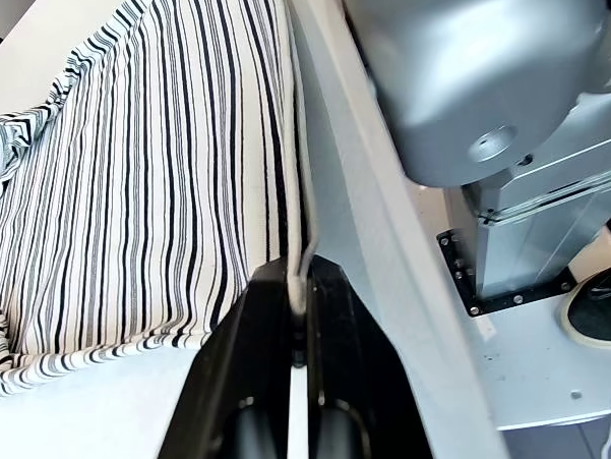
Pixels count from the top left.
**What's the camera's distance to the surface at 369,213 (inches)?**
5.0 in

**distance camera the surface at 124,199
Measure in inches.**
8.2 in

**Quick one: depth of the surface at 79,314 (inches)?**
7.6 in

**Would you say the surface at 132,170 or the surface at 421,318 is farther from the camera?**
The surface at 132,170

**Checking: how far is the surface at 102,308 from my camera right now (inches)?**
7.3 in

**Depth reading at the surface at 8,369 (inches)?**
7.7 in

